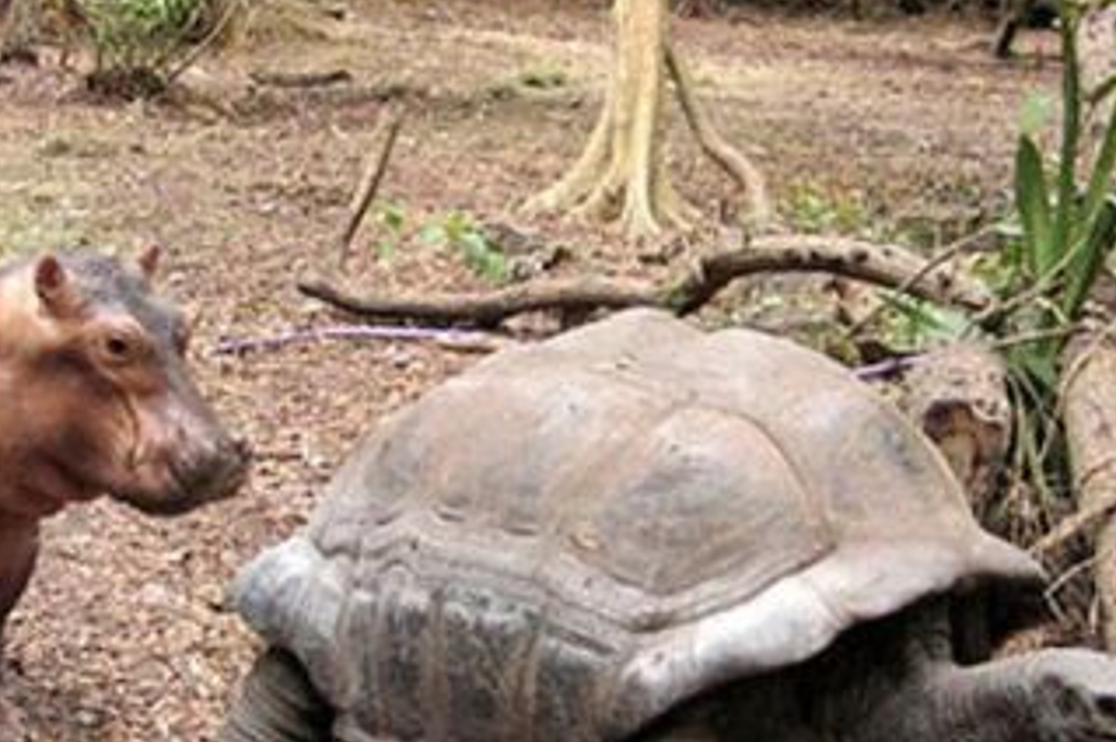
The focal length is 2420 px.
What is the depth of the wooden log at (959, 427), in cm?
501.2
